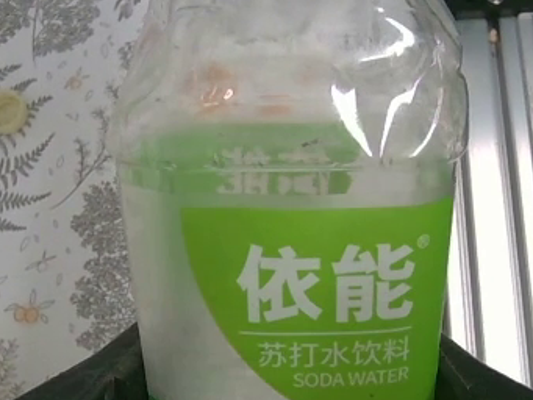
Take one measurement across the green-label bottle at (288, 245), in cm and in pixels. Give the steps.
Actual size ≈ 4.9 cm
Endpoints: (128, 245), (447, 245)
Size in pixels = 447 − 128 = 319 px
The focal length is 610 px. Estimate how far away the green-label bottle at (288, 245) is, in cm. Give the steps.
Depth = focal length × actual size / size in pixels = 610 × 4.9 / 319 = 9.4 cm
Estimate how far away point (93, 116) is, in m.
0.421
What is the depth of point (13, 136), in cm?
42.2
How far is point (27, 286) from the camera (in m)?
0.392
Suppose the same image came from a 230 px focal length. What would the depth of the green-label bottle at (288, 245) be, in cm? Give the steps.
Depth = focal length × actual size / size in pixels = 230 × 4.9 / 319 = 3.5 cm
